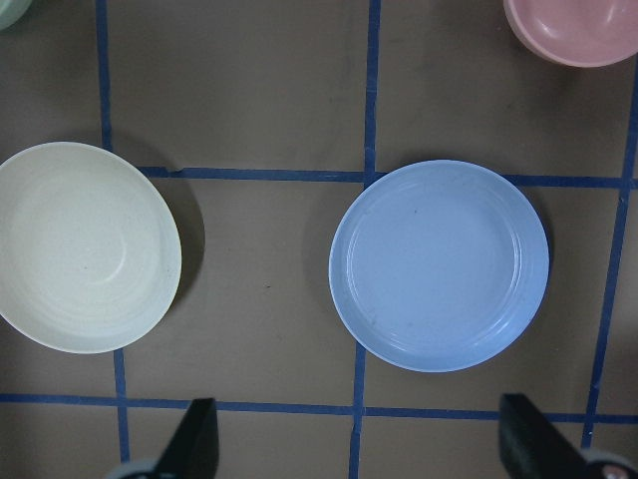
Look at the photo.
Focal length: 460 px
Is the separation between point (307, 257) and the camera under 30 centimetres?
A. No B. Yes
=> A
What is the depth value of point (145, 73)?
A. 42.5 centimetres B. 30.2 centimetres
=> A
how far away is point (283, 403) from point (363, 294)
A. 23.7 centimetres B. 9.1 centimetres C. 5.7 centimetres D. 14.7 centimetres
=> D
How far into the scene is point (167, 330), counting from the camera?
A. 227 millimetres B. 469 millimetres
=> B
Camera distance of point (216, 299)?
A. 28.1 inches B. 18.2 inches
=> B
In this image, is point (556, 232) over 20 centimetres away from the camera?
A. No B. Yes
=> B
